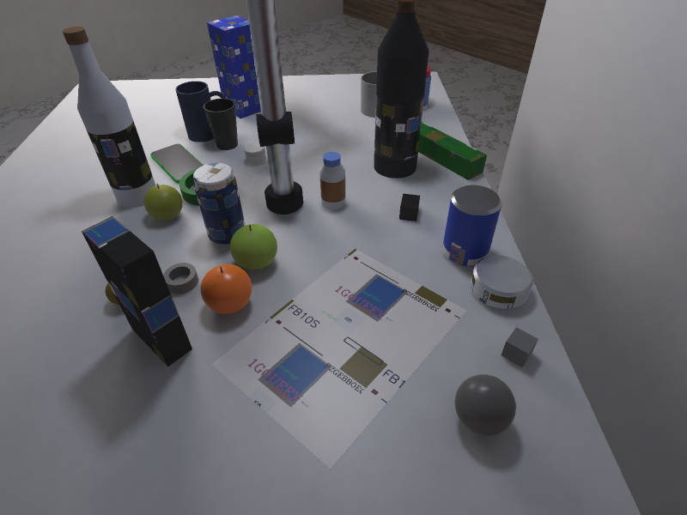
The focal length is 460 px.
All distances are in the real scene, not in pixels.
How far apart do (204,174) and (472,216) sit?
410 mm

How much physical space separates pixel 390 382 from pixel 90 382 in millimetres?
384

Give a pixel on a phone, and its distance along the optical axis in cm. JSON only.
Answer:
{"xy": [175, 160], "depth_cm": 97.1}

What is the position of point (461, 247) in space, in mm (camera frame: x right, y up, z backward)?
(181, 15, -713)

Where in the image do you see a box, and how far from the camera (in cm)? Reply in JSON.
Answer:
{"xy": [451, 153], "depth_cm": 92.1}

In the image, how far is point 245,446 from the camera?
0.53 meters

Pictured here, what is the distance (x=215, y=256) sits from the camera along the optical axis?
76.6cm

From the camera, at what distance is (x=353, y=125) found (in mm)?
1090

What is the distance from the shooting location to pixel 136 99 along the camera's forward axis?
1.21m

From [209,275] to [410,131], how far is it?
45.9 centimetres

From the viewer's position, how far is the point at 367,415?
556mm

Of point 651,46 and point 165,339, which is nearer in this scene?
point 165,339

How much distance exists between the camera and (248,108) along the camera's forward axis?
1.12 meters

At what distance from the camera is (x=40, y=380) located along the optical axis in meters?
0.60

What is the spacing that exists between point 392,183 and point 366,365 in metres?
0.42

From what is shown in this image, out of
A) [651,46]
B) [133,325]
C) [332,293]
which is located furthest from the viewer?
[651,46]

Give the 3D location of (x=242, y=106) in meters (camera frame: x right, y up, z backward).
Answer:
(-0.241, 0.361, -1.110)

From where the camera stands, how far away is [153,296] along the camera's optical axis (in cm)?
53.6

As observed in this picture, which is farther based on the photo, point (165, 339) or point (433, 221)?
point (433, 221)
